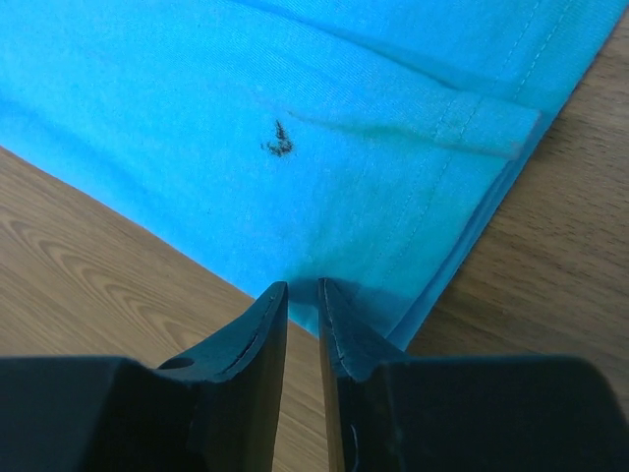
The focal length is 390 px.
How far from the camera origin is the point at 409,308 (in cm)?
13.1

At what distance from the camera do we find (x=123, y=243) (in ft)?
0.64

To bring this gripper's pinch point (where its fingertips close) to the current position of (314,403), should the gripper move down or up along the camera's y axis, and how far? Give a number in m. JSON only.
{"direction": "down", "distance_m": 0.057}

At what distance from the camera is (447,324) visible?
13.4cm

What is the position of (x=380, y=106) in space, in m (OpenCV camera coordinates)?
(0.018, -0.037, 0.110)

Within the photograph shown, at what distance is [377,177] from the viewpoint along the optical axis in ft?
0.40

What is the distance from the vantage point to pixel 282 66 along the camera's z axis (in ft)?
0.40

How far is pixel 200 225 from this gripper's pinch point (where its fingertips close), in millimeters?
53

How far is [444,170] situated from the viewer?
109mm

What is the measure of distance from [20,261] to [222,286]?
0.17m

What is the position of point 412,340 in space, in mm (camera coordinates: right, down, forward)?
(35, 37, 143)

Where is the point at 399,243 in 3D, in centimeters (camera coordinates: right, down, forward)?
(2.7, 0.1, 12.4)

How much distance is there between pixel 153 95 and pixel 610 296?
0.17 meters

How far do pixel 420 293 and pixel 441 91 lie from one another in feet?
0.20

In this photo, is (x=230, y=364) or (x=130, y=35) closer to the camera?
(x=230, y=364)

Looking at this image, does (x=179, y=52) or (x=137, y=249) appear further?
(x=137, y=249)

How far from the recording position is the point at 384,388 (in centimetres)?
3.2

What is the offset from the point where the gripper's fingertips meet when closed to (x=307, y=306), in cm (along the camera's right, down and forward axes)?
(0.1, 0.8, 0.5)

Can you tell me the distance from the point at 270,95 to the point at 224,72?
0.02 m

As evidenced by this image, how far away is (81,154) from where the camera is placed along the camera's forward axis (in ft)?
0.59

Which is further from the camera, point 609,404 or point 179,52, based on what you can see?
point 179,52

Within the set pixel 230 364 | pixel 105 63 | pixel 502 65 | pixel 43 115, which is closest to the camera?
pixel 230 364

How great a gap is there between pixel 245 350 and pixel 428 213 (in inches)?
2.62

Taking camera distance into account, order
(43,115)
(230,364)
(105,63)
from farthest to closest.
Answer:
(43,115)
(105,63)
(230,364)

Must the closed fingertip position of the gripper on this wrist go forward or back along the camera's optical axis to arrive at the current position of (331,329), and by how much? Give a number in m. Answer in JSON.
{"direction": "back", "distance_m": 0.054}

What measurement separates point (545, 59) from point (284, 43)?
72 millimetres

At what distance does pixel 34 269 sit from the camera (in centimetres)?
24.5
